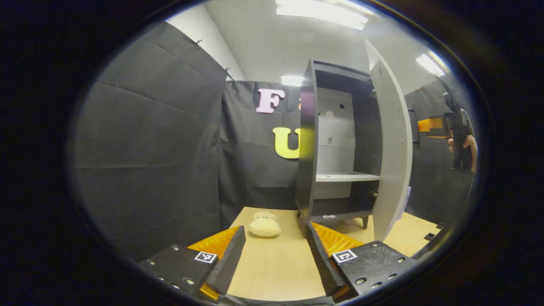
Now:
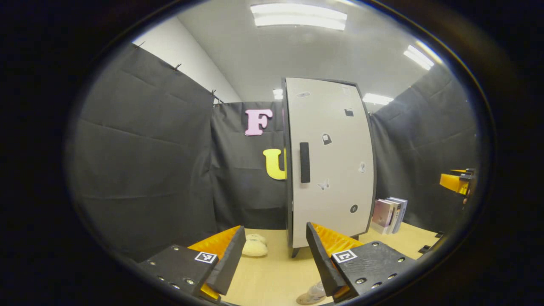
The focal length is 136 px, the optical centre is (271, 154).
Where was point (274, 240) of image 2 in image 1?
[285, 219]
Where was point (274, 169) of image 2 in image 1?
[283, 147]
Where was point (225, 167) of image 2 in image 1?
[233, 141]
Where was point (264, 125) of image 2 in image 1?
[276, 104]
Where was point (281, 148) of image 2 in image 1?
[291, 127]
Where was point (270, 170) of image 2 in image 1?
[278, 148]
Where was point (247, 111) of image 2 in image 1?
[260, 90]
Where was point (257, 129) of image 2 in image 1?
[268, 108]
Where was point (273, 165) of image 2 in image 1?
[282, 143]
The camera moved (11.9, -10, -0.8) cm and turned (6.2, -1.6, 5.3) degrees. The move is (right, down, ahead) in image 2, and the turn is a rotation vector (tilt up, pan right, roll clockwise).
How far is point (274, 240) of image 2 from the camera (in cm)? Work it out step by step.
In image 1: (285, 219)
Lens distortion: too large to triangulate
Depth ≈ 72.6 cm
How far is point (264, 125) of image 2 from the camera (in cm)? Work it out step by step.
In image 1: (276, 104)
Lens distortion: too large to triangulate
Depth ≈ 145.6 cm
